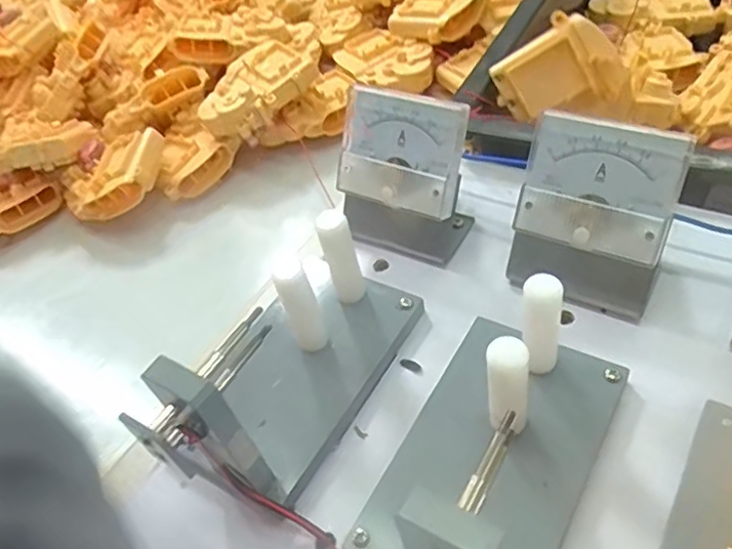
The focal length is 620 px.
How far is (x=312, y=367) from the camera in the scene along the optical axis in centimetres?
29.3

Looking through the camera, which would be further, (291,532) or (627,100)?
(627,100)

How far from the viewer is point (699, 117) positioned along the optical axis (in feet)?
1.37

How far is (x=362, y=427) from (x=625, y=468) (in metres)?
0.11

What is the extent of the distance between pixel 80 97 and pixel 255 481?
0.45 m

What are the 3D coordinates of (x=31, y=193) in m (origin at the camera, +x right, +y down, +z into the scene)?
(-0.273, -0.067, 0.509)

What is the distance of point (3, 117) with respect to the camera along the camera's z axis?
1.859 ft

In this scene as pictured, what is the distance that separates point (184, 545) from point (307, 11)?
0.54 meters

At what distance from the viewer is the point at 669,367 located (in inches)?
10.59

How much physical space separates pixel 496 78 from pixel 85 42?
365 mm

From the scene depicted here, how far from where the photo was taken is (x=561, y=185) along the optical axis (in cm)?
28.2

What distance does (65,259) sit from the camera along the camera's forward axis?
1.610 feet

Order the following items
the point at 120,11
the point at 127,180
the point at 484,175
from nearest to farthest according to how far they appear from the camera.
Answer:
the point at 484,175, the point at 127,180, the point at 120,11

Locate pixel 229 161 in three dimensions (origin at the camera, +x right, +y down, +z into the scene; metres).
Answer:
(-0.115, -0.095, 0.524)

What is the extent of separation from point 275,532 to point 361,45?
45.6 cm

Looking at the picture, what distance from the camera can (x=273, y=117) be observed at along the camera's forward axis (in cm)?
51.3

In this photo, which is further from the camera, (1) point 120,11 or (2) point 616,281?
(1) point 120,11

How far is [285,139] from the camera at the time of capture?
52.2cm

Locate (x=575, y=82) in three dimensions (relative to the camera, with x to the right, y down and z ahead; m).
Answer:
(0.124, -0.114, 0.369)

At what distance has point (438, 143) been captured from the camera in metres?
0.30

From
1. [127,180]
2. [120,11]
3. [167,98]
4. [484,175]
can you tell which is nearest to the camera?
[484,175]

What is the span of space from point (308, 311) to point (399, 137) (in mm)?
102
